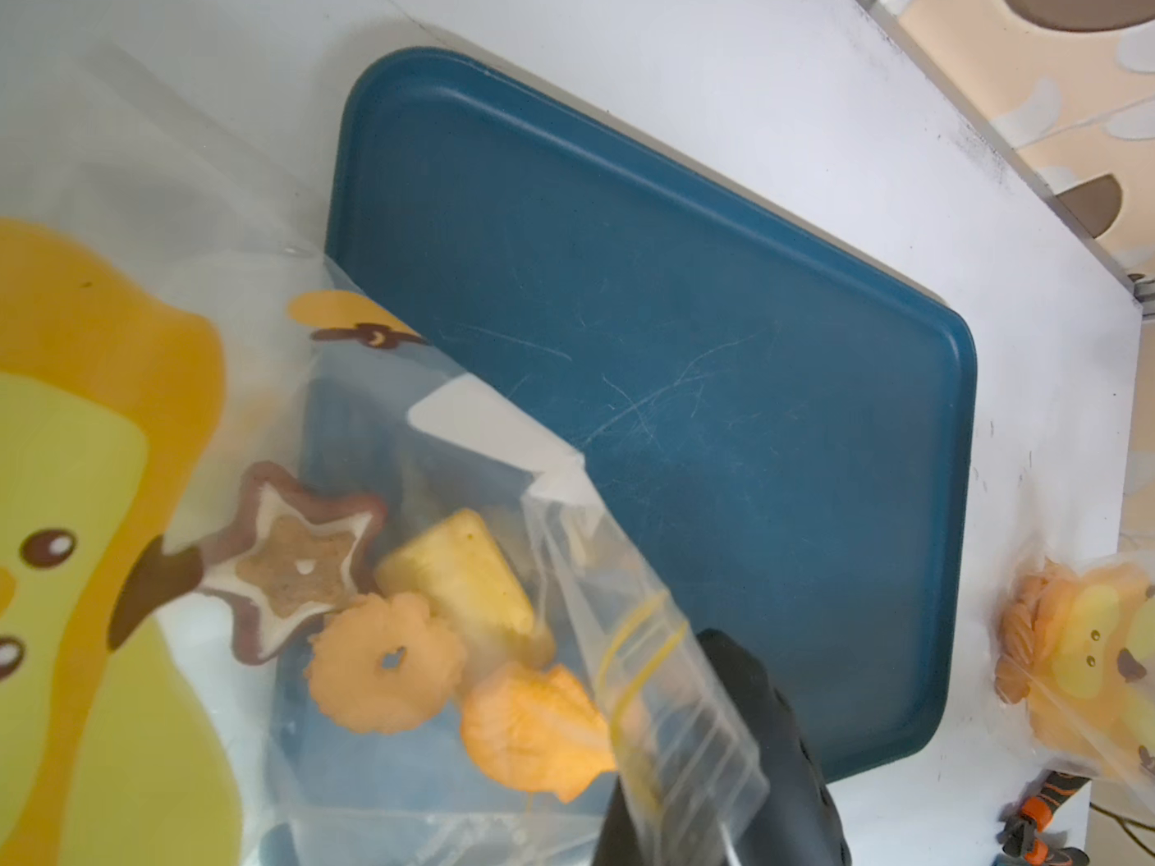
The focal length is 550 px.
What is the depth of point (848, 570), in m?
0.316
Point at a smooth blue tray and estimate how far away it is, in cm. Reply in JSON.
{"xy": [730, 318], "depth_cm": 25.8}
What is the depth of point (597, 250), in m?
0.218
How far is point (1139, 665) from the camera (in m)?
0.370
